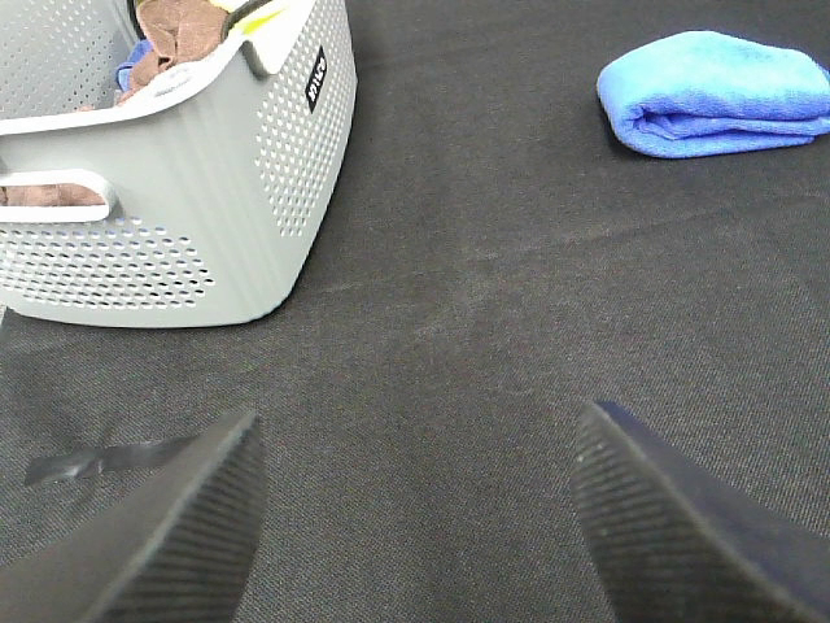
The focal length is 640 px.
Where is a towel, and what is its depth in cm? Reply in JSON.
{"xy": [693, 94], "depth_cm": 47.8}
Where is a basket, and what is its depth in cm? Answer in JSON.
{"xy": [212, 171], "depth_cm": 34.3}
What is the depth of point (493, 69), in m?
0.63
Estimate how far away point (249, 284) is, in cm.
41.6
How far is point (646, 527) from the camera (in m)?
0.09
